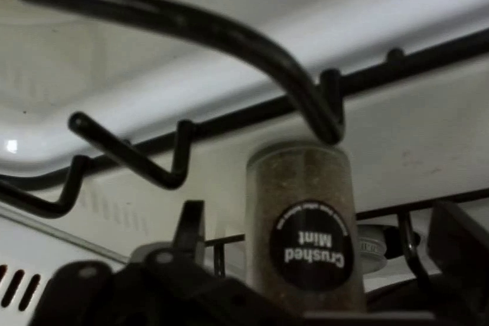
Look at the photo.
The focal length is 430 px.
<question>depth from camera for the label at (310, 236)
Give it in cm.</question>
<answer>About 14.2cm.</answer>
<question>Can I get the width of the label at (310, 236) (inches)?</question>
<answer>About 1.1in.</answer>
